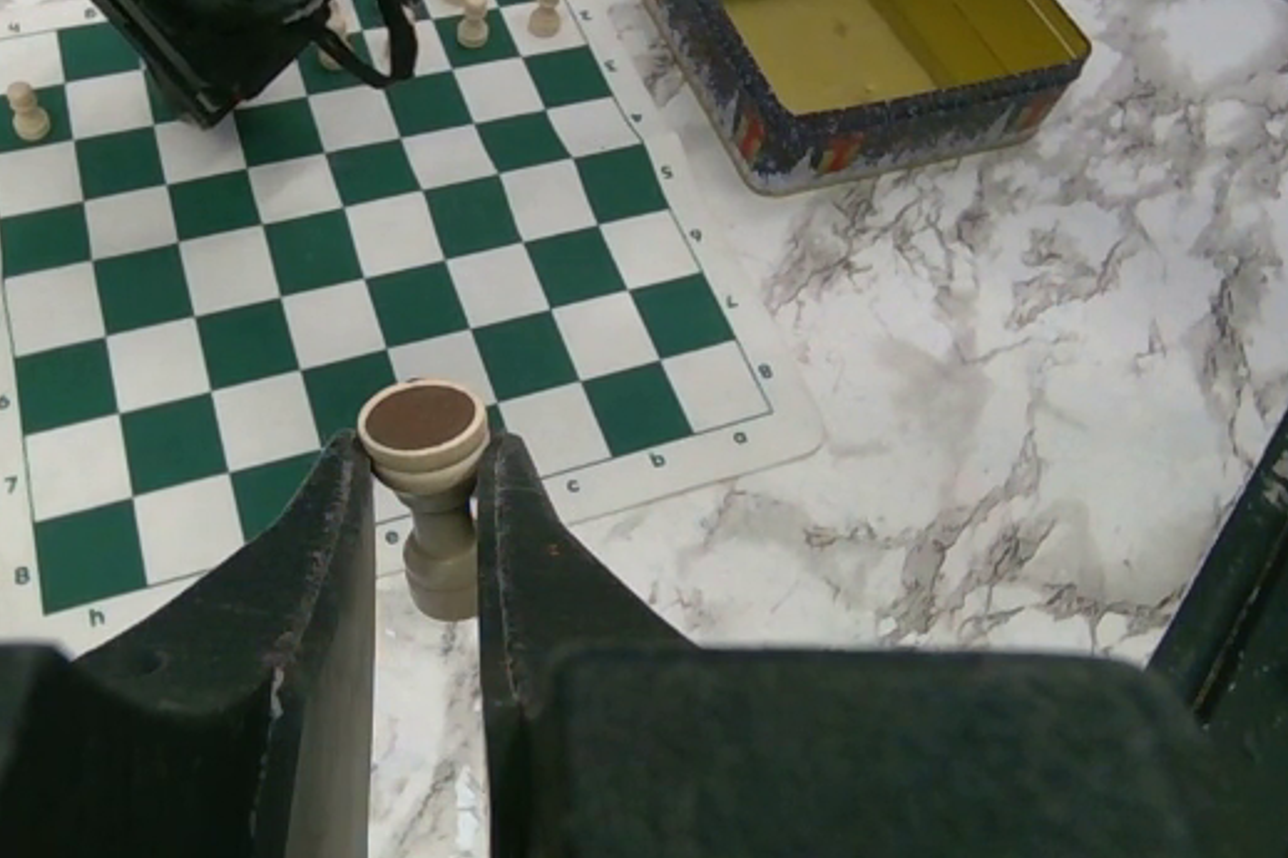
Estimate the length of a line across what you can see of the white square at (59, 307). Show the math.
Physical size ≈ 3.6 cm
Opposite edges: (9, 317), (97, 300)
Size in the image = √((97 − 9)² + (317 − 300)²) = 90 px
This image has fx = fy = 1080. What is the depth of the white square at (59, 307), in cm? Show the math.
Depth = focal length × physical size ÷ size in the image = 1080 × 3.6 ÷ 90 = 43.2 cm
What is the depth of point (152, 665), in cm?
7.2
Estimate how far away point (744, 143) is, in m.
0.512
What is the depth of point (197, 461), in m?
0.423
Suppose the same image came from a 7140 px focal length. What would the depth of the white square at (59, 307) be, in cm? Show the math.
Depth = focal length × physical size ÷ size in the image = 7140 × 3.6 ÷ 90 = 285.6 cm
